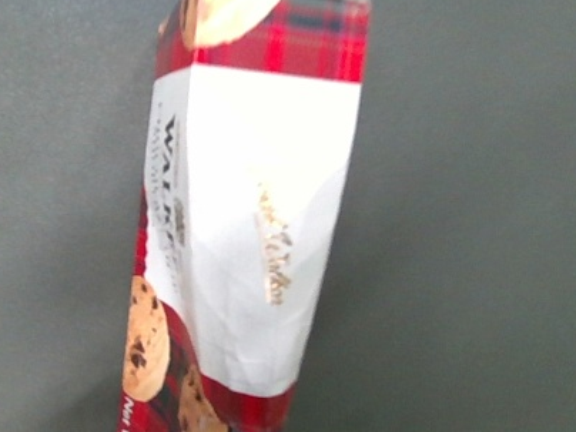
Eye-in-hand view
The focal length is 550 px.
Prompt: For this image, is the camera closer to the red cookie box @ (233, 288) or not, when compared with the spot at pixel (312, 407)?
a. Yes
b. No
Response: a

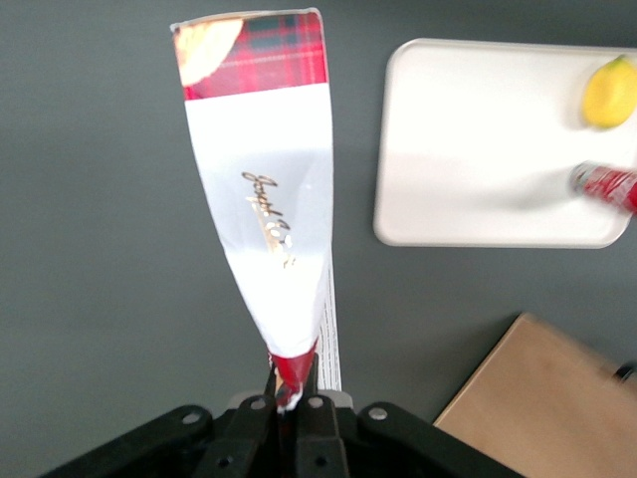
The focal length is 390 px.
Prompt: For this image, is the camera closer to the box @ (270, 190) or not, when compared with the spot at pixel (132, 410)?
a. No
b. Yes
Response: b

